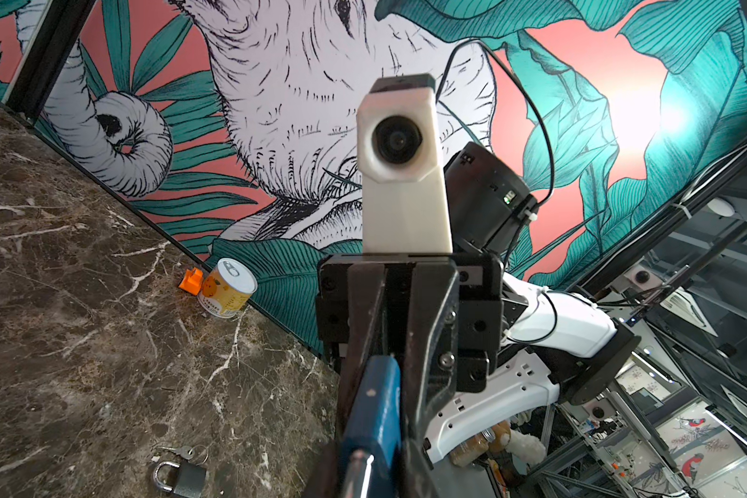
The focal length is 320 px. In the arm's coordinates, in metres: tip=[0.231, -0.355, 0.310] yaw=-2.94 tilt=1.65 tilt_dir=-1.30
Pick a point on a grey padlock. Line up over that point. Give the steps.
Grey padlock: at (191, 473)
Going straight down, the gripper lands at: (364, 459)
Offset right in the image ≈ 0.010 m (as if seen from straight overhead; perspective puts the point's pixel left of the landing spot)
Offset up in the image ≈ 0.179 m (as if seen from straight overhead; perspective puts the point's pixel below the landing spot)
Image right, in the arm's axes = (cos(yaw), sin(yaw)) = (cos(-2.94), sin(-2.94)) = (-0.980, -0.200)
Image up, in the arm's axes = (-sin(yaw), cos(yaw)) = (0.200, -0.980)
Move = offset right * image right + offset up * image up = 0.010 * (-0.980, -0.200) + 0.179 * (0.200, -0.980) = (0.026, -0.177) m
New position = tip + move = (0.231, -0.355) + (0.026, -0.177) = (0.257, -0.532) m
Distance to move = sqrt(0.026^2 + (-0.177)^2) = 0.179 m
Lined up already (within 0.02 m)? 0.179 >= 0.02, so no
